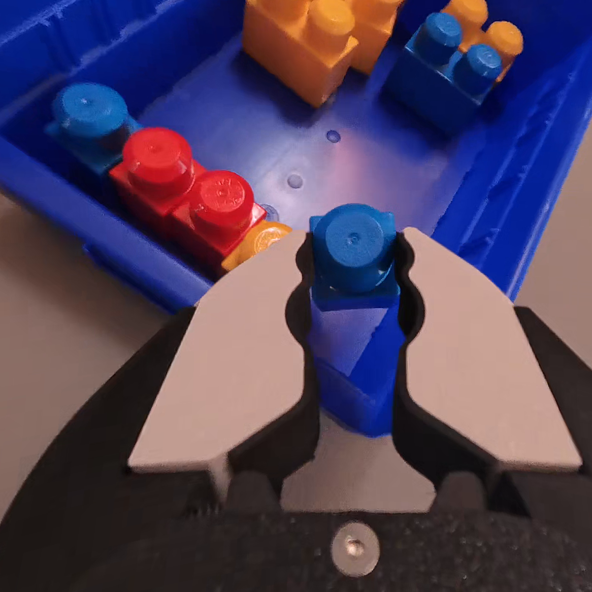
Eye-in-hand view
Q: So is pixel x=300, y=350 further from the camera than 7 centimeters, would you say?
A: yes
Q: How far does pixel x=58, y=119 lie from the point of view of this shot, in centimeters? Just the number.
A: 17.5
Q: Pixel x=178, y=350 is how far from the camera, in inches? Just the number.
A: 3.5
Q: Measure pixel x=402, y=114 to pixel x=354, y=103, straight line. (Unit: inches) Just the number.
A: 1.5
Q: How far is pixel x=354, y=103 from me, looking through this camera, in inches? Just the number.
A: 10.7
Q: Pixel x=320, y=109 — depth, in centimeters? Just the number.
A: 26.6
